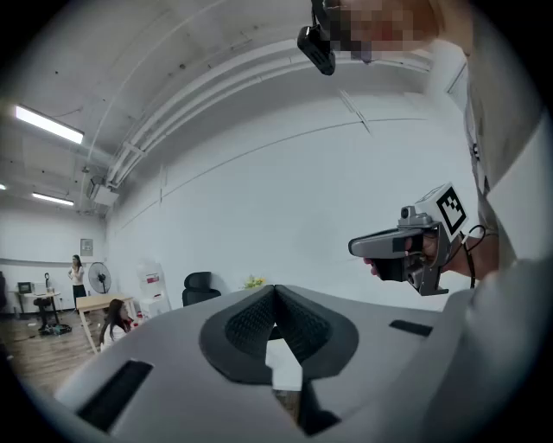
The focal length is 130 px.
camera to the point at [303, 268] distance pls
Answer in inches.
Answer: The point at [303, 268] sits 34.8 inches from the camera.
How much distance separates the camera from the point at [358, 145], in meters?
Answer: The distance from the camera to the point at [358, 145] is 0.891 meters.
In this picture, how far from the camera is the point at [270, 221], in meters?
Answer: From where the picture was taken, the point at [270, 221] is about 0.995 meters away.
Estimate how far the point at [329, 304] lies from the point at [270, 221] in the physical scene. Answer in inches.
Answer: The point at [329, 304] lies at a distance from the point at [270, 221] of about 36.7 inches.
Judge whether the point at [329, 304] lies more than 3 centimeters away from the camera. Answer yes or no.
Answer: yes
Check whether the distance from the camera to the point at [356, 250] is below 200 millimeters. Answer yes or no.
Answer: yes
